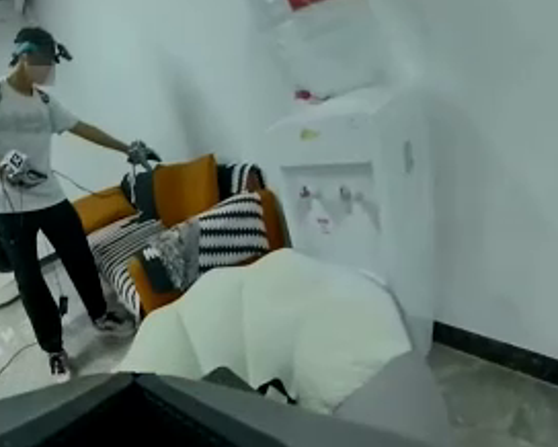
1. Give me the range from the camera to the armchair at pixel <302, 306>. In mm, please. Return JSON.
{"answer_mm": 741}
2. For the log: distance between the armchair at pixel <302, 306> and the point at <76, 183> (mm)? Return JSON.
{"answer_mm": 2881}
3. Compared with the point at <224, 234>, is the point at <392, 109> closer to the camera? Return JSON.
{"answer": true}
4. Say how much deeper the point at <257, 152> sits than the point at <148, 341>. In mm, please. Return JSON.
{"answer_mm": 422}
